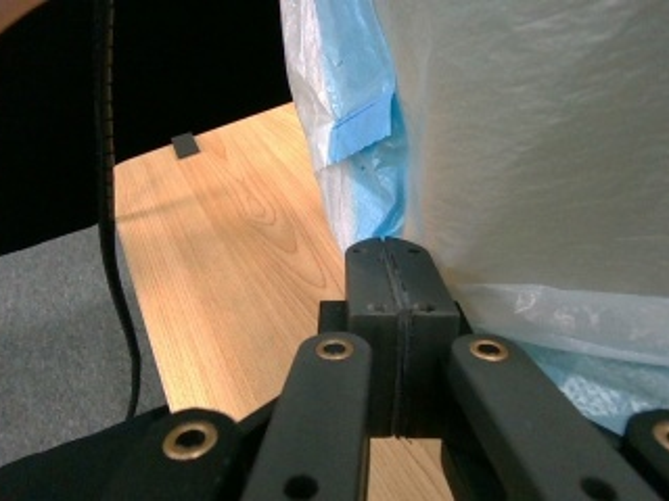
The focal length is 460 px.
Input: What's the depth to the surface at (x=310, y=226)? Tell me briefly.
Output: The surface at (x=310, y=226) sits about 12.4 inches away.
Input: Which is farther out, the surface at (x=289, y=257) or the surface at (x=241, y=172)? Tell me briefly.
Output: The surface at (x=241, y=172).
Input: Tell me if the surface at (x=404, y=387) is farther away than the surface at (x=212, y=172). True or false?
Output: false
